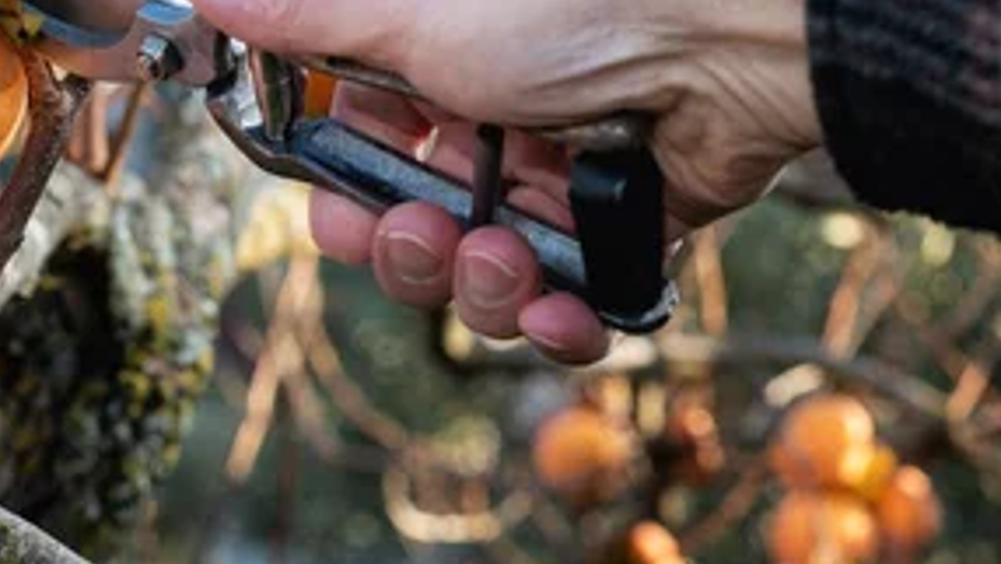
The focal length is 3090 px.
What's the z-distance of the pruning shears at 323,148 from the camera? Approx. 31.8 inches.
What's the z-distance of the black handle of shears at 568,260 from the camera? Approx. 31.1 inches.
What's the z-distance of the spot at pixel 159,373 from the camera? Approx. 39.7 inches.
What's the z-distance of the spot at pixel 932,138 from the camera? Approx. 26.4 inches.
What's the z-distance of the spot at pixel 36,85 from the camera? Approx. 30.6 inches.
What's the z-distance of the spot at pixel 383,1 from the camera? Approx. 29.2 inches.
